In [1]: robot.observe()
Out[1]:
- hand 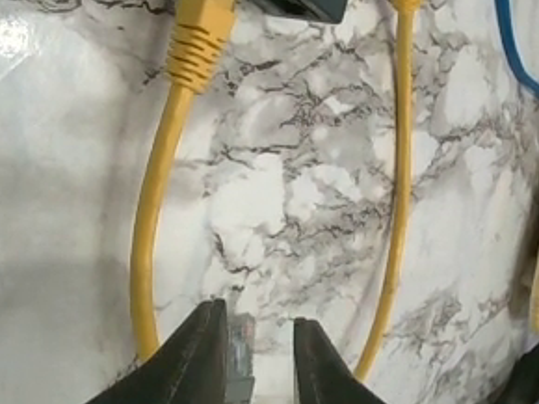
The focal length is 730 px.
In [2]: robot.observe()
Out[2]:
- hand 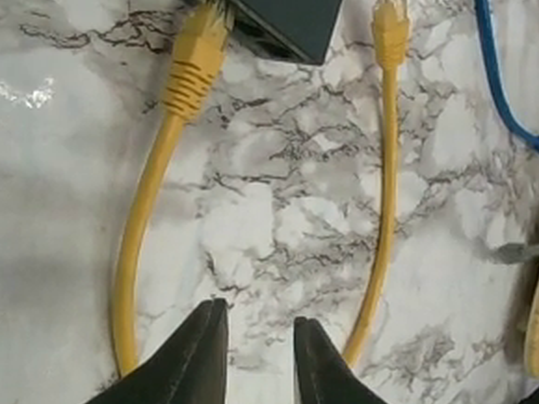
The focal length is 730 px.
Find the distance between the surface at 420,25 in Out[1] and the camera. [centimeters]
32.3 cm, roughly.
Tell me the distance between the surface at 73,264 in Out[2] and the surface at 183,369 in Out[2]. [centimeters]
Close to 10.7 cm.
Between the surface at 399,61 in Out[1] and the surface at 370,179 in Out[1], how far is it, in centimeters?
It's about 5.0 cm.
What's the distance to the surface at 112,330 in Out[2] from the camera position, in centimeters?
Close to 22.1 cm.
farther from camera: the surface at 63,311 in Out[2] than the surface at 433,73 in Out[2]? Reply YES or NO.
NO.
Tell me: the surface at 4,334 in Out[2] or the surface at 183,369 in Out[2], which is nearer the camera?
The surface at 183,369 in Out[2] is closest.
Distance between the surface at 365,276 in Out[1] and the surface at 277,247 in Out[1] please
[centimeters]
roughly 8.4 cm
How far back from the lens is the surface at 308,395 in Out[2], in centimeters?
It's roughly 10.4 cm from the lens.
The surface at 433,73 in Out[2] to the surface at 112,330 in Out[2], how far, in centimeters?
Roughly 22.7 cm.
